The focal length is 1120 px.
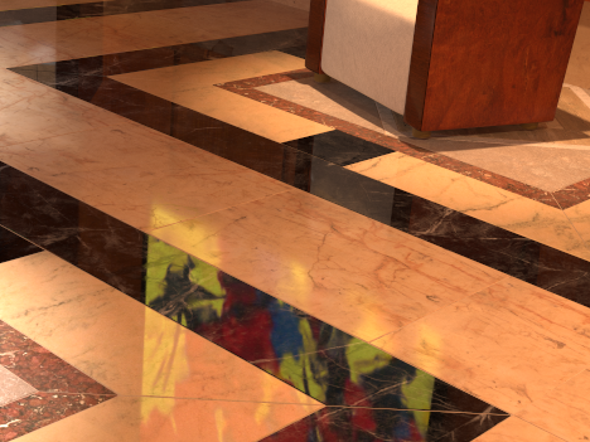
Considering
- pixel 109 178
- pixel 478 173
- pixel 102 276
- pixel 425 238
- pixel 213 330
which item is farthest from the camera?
pixel 478 173

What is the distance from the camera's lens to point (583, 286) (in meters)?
2.45

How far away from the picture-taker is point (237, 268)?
2.39 m

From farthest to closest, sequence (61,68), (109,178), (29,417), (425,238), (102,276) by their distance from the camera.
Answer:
(61,68), (109,178), (425,238), (102,276), (29,417)

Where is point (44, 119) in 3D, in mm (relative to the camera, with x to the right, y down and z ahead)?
(-714, -293, 3225)

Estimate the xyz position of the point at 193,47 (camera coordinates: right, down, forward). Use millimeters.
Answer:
(-378, -650, 4179)

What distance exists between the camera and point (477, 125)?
11.1ft

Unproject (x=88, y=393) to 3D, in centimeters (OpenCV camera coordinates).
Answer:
(-34, 29, 189)

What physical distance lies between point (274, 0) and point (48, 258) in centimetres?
301

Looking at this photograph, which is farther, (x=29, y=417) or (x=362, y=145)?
(x=362, y=145)

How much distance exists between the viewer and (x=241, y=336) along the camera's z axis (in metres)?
2.11

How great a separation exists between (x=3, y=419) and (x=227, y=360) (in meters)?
0.41

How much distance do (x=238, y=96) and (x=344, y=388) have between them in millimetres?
1817

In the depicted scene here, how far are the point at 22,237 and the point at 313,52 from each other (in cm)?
163

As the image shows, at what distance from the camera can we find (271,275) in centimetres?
237

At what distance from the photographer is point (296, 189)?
2.87 m

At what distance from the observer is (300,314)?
7.27 feet

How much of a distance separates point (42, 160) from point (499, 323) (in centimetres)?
130

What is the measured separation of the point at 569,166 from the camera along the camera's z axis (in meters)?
3.23

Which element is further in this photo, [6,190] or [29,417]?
[6,190]

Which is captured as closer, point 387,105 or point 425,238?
point 425,238

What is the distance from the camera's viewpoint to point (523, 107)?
3.44 metres

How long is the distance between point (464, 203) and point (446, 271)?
0.45 meters
